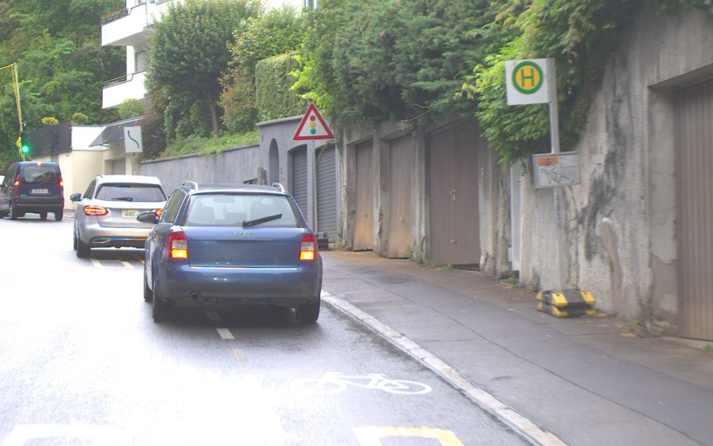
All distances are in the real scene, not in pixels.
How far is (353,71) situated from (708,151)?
11.8 metres

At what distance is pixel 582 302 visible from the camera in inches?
678

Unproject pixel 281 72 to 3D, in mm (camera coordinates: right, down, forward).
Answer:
(-2002, -4000, 45392)

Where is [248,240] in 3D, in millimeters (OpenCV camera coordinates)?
(-1056, 168, 16580)

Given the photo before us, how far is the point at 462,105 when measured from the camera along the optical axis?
70.8 ft

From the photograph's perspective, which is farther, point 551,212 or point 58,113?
point 58,113

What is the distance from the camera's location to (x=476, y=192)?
80.1 feet

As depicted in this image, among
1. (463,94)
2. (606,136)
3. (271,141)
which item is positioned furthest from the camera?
(271,141)

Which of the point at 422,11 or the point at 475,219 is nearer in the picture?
the point at 422,11

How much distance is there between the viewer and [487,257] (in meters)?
23.6

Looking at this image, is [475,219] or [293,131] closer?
[475,219]

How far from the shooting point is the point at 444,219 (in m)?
26.6

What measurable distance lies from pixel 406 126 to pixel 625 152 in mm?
12133

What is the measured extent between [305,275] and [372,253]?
13.5m

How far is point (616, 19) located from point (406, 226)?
13.5 m

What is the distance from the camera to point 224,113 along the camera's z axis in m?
54.2

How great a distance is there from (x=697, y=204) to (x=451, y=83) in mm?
6760

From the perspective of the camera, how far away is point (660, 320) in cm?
1580

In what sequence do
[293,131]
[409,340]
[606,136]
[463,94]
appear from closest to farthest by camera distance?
[409,340], [606,136], [463,94], [293,131]

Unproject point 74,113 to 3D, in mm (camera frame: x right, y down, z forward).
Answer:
(-13229, -5118, 79433)

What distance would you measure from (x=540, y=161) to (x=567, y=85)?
10.2 ft

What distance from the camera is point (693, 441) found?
970 cm

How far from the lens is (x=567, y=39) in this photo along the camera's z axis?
57.1 feet
